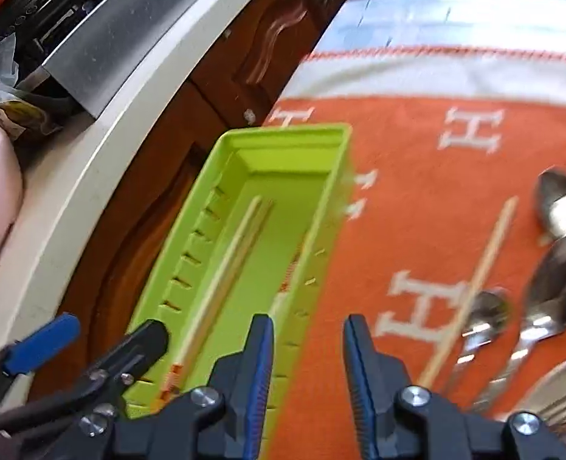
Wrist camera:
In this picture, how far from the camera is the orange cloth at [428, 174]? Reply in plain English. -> Seen from the camera, the orange cloth at [428, 174] lies at a depth of 0.255 m.
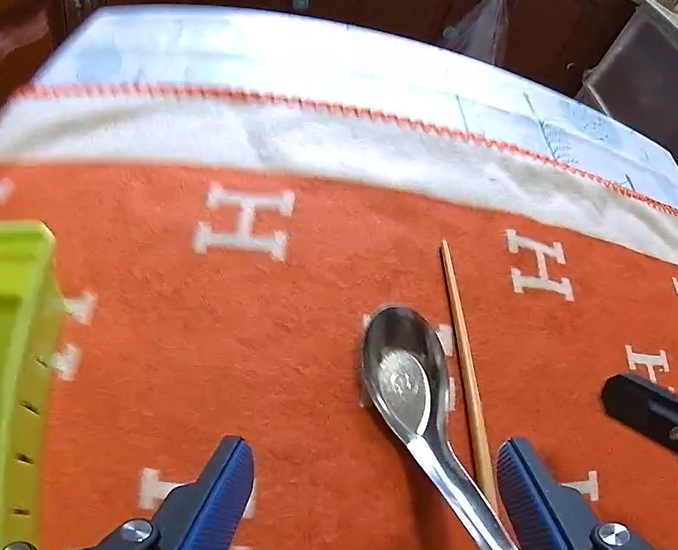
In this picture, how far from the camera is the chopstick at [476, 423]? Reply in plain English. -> Seen from the camera, the chopstick at [476, 423] lies at a depth of 0.187 m.
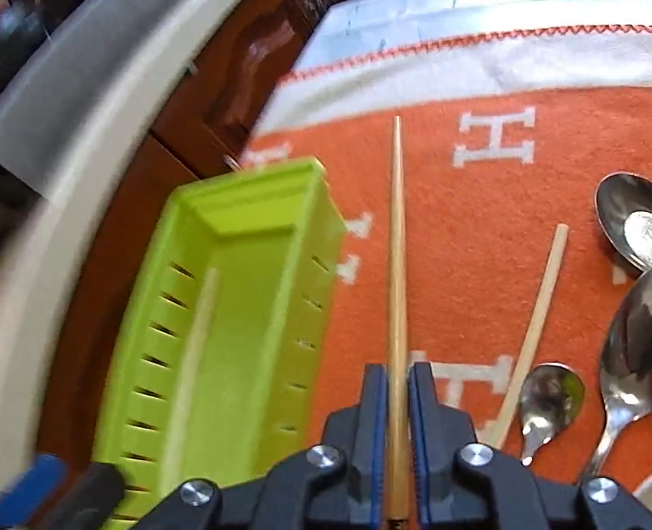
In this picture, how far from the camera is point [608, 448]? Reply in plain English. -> Seen from the camera, point [608, 448] lies at a depth of 0.117 m.
